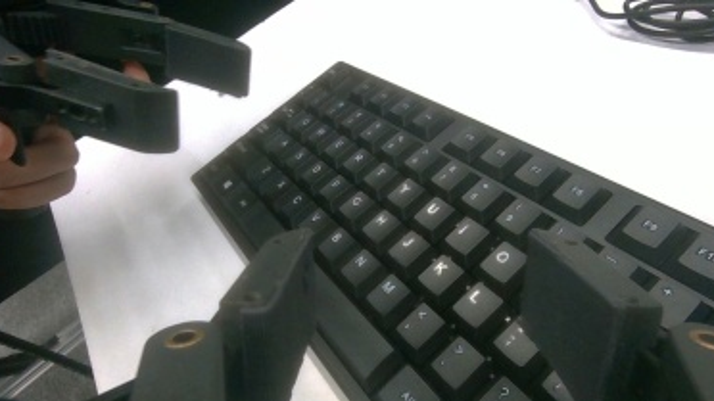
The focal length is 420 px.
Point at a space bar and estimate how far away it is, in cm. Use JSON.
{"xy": [365, 353], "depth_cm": 14.9}
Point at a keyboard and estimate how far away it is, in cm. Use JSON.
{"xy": [419, 190], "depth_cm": 18.4}
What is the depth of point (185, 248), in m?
0.245
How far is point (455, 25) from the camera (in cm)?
30.5
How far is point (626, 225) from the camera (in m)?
0.147
